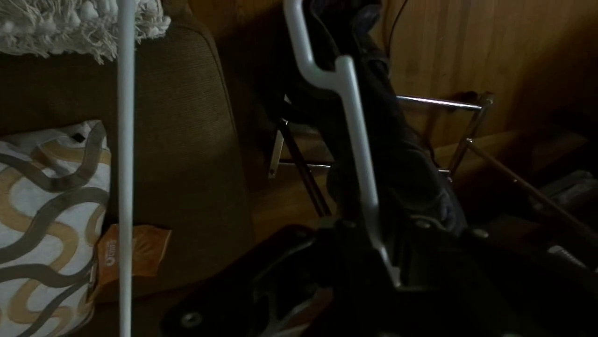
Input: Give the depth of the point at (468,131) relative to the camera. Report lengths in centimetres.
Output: 121.0
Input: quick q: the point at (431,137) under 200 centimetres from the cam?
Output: Yes
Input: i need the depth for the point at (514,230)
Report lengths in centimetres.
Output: 129.8
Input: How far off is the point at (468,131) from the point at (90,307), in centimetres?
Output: 119.8
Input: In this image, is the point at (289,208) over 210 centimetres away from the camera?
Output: No
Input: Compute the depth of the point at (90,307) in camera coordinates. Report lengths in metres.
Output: 0.601
